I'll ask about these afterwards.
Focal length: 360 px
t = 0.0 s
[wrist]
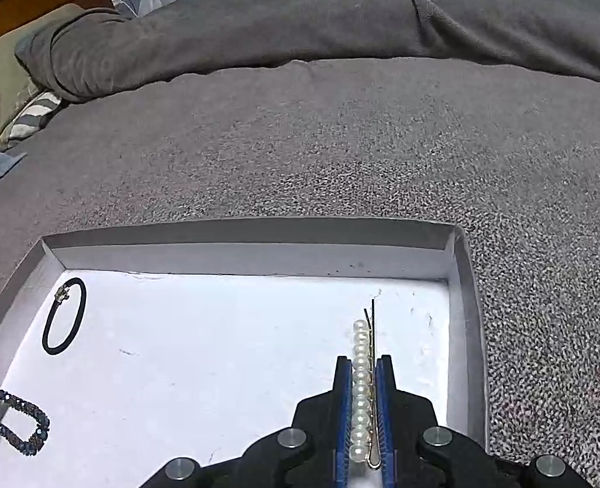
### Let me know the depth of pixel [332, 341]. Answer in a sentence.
I'd say 14.6 cm.

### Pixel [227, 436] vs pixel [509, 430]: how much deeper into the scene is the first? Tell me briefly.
Around 2.6 cm, I think.

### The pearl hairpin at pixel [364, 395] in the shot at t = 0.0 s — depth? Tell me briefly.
Estimated at 11.1 cm.

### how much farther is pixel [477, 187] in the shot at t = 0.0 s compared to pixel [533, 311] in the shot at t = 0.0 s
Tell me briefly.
Approximately 7.3 cm.

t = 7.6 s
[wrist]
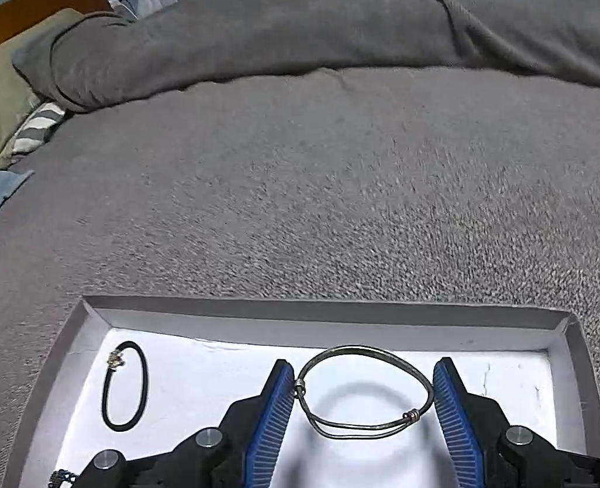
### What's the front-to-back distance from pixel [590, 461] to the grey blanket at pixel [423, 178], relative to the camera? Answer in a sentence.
That's about 20.5 cm.

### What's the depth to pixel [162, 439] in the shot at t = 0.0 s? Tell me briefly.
Estimated at 13.1 cm.

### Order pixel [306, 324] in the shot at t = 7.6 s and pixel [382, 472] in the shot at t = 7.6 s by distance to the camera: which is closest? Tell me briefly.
pixel [382, 472] in the shot at t = 7.6 s

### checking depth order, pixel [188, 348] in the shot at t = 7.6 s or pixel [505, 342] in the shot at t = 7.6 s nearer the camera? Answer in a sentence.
That's pixel [505, 342] in the shot at t = 7.6 s.

